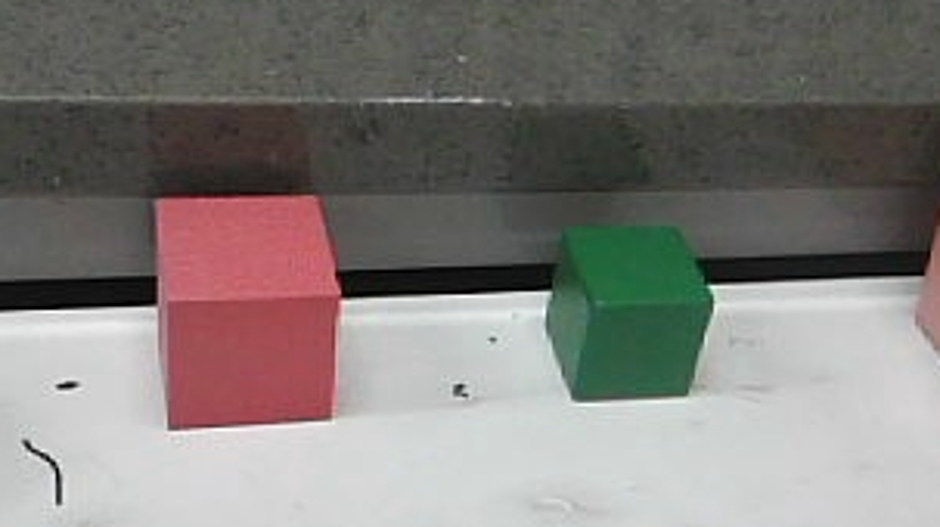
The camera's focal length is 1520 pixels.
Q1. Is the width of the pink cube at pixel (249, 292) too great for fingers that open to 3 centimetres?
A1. Yes.

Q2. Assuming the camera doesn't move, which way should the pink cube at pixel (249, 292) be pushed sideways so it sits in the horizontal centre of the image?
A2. right

